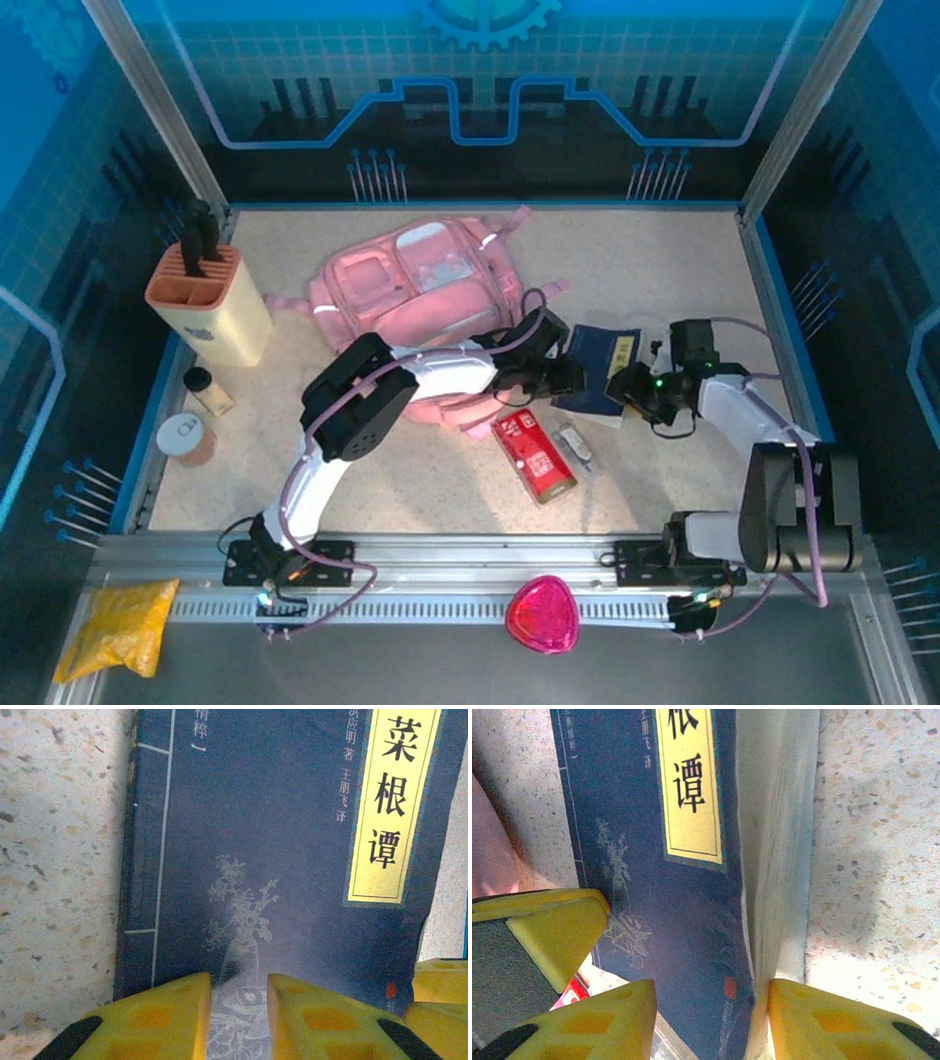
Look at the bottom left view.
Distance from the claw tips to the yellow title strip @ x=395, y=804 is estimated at 9.7cm.
